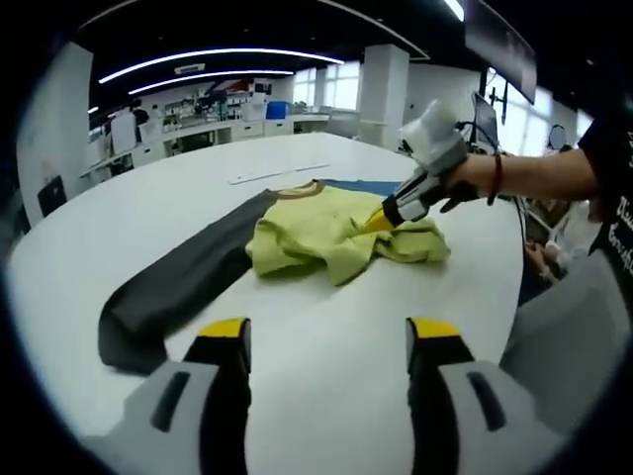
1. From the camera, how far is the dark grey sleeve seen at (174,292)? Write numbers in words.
eighteen centimetres
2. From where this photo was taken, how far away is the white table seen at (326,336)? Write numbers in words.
seventeen centimetres
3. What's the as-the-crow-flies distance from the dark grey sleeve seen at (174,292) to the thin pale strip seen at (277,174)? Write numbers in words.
forty centimetres
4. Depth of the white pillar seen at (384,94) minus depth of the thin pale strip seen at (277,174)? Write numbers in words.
two hundred eighty-one centimetres
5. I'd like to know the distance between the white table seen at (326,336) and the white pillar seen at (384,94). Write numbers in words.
four hundred forty-one centimetres
